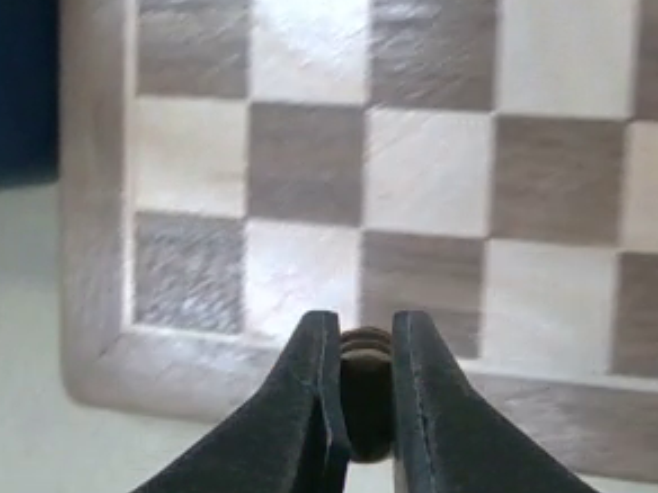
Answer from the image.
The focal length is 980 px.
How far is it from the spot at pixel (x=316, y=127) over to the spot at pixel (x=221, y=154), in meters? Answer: around 0.026 meters
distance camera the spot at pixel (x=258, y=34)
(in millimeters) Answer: around 241 millimeters
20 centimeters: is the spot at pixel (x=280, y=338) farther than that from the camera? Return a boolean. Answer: true
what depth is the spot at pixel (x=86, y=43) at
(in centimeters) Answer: around 25.5 centimeters
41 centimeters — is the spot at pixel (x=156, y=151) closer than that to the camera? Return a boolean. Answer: true
